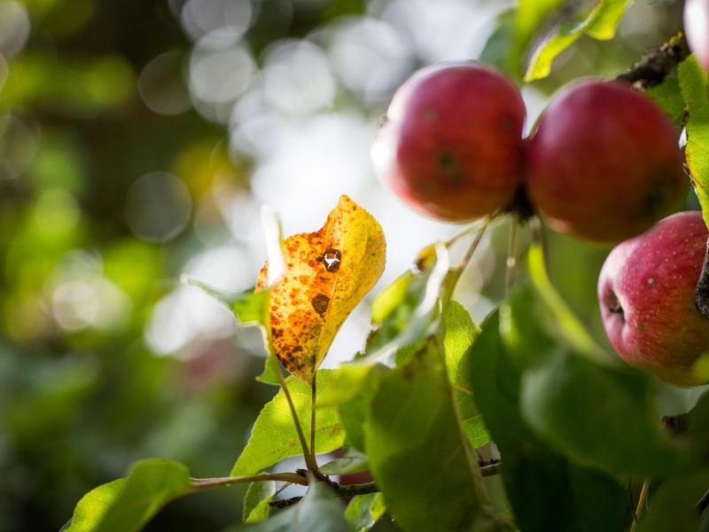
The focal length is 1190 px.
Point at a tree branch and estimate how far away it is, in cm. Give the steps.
Pixel: (372, 487)
Edge pixels: (269, 503), (500, 464)
Apparent span = sqrt((500 - 269)^2 + (503 - 464)^2) = 234 px
Real span: about 10.2 cm
Distance from the camera = focal length * real span / apparent span = 1190 * 10.2 / 234 = 51.9 cm
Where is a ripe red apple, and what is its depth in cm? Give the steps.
Pixel: (603, 162)
Edge pixels: (557, 93), (650, 226)
Apparent span = sqrt((650 - 557)^2 + (226 - 93)^2) = 162 px
Real span: about 5.7 cm
Distance from the camera = focal length * real span / apparent span = 1190 * 5.7 / 162 = 41.9 cm
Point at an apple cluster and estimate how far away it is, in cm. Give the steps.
Pixel: (545, 169)
Edge pixels: (380, 132), (683, 175)
Apparent span = sqrt((683 - 380)^2 + (175 - 132)^2) = 306 px
Real span: about 11.1 cm
Distance from the camera = focal length * real span / apparent span = 1190 * 11.1 / 306 = 43.2 cm
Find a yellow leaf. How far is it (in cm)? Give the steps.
Pixel: (322, 285)
Edge pixels: (283, 363), (361, 208)
Apparent span = sqrt((361 - 283)^2 + (363 - 208)^2) = 174 px
Real span: about 7.7 cm
Distance from the camera = focal length * real span / apparent span = 1190 * 7.7 / 174 = 52.7 cm
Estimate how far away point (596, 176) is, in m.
0.417
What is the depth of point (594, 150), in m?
0.417
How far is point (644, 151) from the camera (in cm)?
41.7
